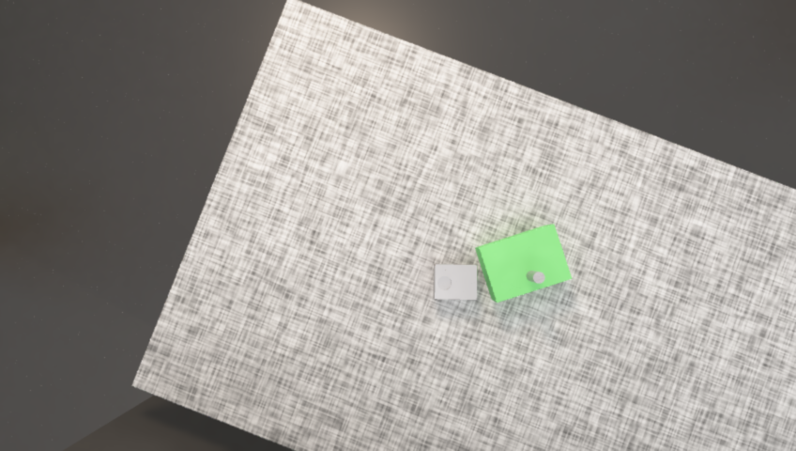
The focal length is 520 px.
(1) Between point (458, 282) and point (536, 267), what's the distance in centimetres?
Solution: 15 centimeters
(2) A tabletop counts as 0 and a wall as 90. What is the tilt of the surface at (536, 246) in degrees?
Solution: 0°
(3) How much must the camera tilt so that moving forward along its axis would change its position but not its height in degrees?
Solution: 88°
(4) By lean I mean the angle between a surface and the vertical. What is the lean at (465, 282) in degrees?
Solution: 90°
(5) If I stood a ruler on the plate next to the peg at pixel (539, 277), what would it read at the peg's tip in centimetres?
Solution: 5 centimeters
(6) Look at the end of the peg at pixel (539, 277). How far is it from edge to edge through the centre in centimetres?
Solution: 2 centimeters
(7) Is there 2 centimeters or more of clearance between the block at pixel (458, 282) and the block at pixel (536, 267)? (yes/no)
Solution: no
